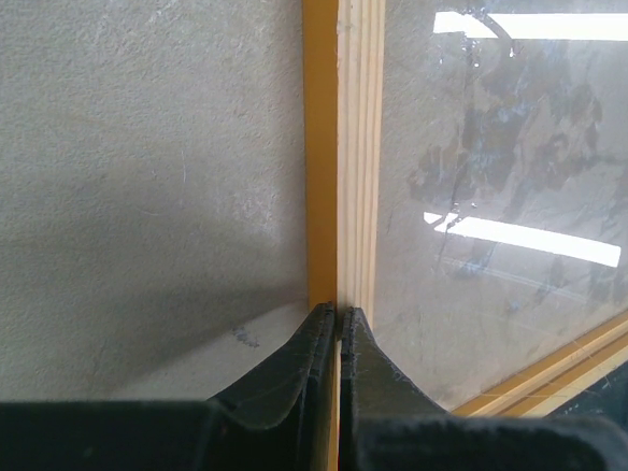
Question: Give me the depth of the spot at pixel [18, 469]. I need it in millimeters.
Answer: The spot at pixel [18, 469] sits about 33 mm away.

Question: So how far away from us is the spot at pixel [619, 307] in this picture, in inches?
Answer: Approximately 12 in.

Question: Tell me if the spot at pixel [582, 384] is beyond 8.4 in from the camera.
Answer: yep

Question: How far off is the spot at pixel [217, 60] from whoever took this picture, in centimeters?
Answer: 12 cm or so.

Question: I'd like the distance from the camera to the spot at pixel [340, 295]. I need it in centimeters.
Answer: Around 15 cm.

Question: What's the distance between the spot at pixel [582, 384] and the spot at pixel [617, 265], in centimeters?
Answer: Estimated: 8 cm.

